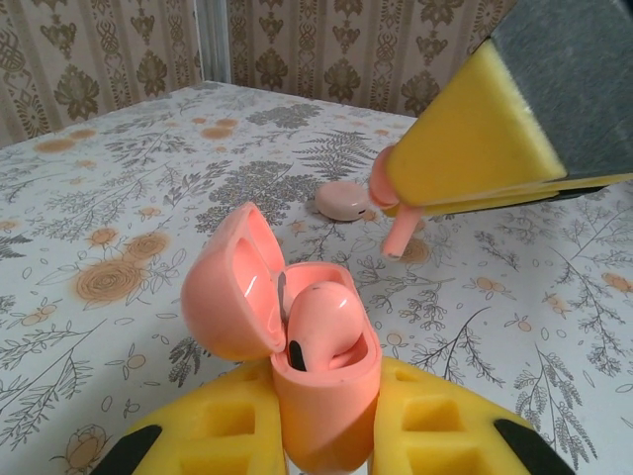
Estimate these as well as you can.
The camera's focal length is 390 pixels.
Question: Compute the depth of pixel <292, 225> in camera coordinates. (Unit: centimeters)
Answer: Approximately 33.2 cm.

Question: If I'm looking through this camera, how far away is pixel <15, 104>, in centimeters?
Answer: Approximately 45.9 cm.

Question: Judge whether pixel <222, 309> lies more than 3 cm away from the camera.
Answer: Yes.

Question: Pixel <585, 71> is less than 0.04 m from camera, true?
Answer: No.

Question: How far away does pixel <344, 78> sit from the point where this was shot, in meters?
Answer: Approximately 0.673 m.

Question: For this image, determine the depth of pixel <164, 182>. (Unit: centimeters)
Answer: Approximately 38.1 cm.

